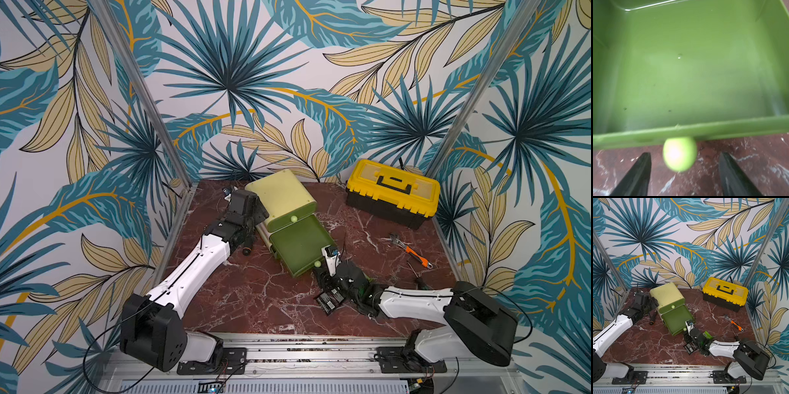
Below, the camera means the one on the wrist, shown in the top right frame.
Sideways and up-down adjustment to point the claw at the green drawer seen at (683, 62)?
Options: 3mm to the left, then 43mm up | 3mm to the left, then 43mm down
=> 3mm to the left, then 43mm up
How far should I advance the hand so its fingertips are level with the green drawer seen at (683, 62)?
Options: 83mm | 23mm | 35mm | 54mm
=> 83mm
